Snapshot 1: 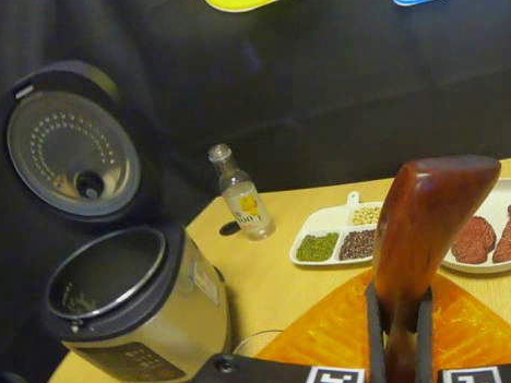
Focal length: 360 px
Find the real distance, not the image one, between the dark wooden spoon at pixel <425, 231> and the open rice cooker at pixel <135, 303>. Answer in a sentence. A straight line from the dark wooden spoon at pixel <425, 231> to the open rice cooker at pixel <135, 303> would be 0.322 m long.
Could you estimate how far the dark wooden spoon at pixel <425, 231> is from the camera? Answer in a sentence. The camera sees the dark wooden spoon at pixel <425, 231> at a depth of 0.087 m.
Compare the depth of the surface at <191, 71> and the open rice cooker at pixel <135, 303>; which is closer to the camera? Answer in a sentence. Of the surface at <191, 71> and the open rice cooker at pixel <135, 303>, the camera is closer to the open rice cooker at pixel <135, 303>.
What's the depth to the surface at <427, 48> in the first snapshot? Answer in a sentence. The surface at <427, 48> in the first snapshot is at a depth of 0.525 m.
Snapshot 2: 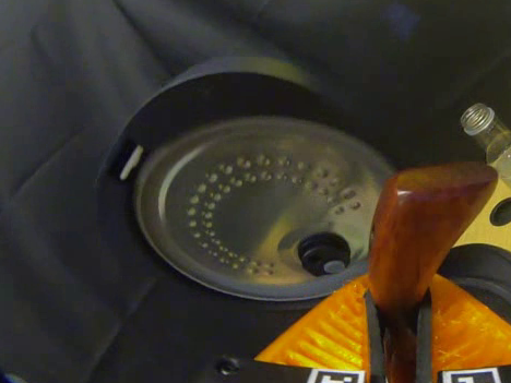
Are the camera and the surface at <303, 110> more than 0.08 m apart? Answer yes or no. Yes
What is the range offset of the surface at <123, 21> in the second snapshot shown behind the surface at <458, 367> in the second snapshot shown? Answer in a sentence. Seen from the camera, the surface at <123, 21> in the second snapshot shown lies further off than the surface at <458, 367> in the second snapshot shown by about 0.717 m.
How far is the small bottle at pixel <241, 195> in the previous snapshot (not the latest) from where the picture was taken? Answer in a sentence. Looking through the camera, the small bottle at pixel <241, 195> in the previous snapshot (not the latest) is about 0.618 m away.
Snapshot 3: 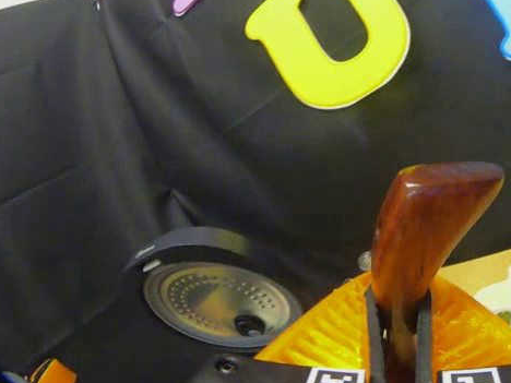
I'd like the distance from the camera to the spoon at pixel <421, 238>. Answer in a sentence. The range from the camera to the spoon at pixel <421, 238> is 0.085 m.
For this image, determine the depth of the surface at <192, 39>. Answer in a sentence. In this image, the depth of the surface at <192, 39> is roughly 0.796 m.
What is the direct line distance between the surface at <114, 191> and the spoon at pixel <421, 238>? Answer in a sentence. Going straight from the surface at <114, 191> to the spoon at pixel <421, 238> covers 1.215 m.
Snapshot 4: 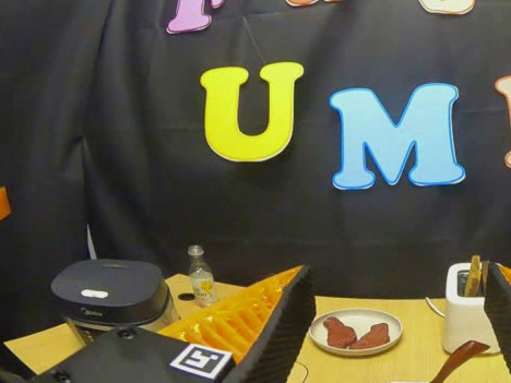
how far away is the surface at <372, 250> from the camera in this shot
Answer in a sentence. The range from the camera to the surface at <372, 250> is 0.932 m.
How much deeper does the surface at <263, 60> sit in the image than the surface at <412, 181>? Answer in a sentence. The extra depth of the surface at <263, 60> over the surface at <412, 181> is 0.134 m.
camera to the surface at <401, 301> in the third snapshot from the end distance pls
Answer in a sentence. In camera coordinates, the surface at <401, 301> in the third snapshot from the end has a depth of 0.105 m.
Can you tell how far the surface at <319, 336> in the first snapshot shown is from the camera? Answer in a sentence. Measured from the camera, the surface at <319, 336> in the first snapshot shown is 0.100 m away.
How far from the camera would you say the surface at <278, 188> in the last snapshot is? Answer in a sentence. The surface at <278, 188> in the last snapshot has a depth from the camera of 1.015 m.
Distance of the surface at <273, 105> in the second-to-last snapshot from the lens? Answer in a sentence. The surface at <273, 105> in the second-to-last snapshot sits 0.749 m from the camera.
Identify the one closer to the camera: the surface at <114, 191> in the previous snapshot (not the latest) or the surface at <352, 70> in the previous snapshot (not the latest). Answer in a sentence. Comparing the surface at <114, 191> in the previous snapshot (not the latest) with the surface at <352, 70> in the previous snapshot (not the latest), the nearer to the camera is the surface at <352, 70> in the previous snapshot (not the latest).
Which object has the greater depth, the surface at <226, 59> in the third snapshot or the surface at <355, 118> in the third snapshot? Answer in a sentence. Of the surface at <226, 59> in the third snapshot and the surface at <355, 118> in the third snapshot, the camera is farther from the surface at <226, 59> in the third snapshot.
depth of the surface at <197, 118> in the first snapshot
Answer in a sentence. The camera sees the surface at <197, 118> in the first snapshot at a depth of 0.833 m.
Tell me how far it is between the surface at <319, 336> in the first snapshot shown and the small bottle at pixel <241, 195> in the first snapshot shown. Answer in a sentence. The distance from the surface at <319, 336> in the first snapshot shown to the small bottle at pixel <241, 195> in the first snapshot shown is 0.522 m.
